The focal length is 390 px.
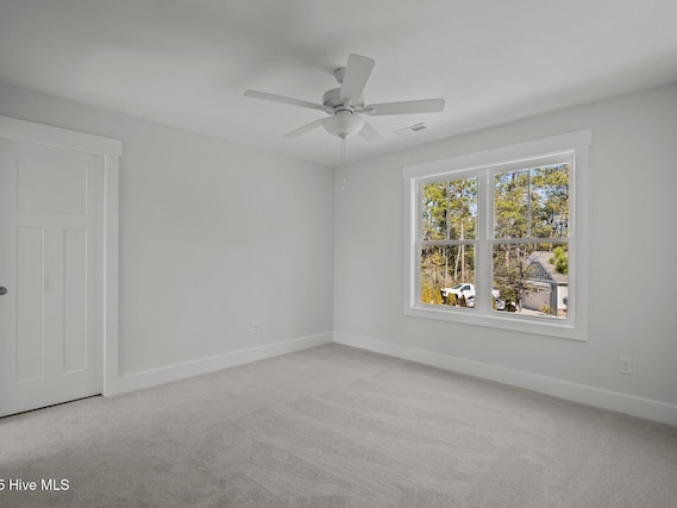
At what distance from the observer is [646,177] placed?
295 cm

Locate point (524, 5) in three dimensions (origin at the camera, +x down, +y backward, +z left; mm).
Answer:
(-1298, -2009, -970)

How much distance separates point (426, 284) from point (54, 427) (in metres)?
3.66

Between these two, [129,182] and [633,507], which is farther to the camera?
[129,182]

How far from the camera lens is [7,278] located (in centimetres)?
297

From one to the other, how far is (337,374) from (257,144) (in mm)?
2688

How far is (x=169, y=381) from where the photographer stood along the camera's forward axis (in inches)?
149

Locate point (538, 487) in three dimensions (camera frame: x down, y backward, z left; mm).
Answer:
(1267, -2093, -1088)

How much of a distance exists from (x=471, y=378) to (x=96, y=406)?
3.38 metres

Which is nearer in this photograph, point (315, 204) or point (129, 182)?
point (129, 182)

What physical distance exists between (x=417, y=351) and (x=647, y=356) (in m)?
2.14

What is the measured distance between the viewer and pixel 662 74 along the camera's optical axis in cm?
272

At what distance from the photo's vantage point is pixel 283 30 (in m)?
2.23

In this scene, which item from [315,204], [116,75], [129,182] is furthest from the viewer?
[315,204]

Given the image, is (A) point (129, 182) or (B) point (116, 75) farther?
(A) point (129, 182)

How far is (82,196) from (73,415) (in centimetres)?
178

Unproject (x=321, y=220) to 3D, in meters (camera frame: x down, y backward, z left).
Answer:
(-0.46, -5.33, 0.23)

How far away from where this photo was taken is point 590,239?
321cm

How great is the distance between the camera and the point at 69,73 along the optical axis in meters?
2.76

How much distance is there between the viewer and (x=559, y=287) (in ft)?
11.5

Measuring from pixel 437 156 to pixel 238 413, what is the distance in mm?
3243

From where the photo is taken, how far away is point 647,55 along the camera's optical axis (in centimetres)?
248

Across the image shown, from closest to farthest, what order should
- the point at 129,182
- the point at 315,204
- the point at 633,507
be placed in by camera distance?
the point at 633,507 < the point at 129,182 < the point at 315,204
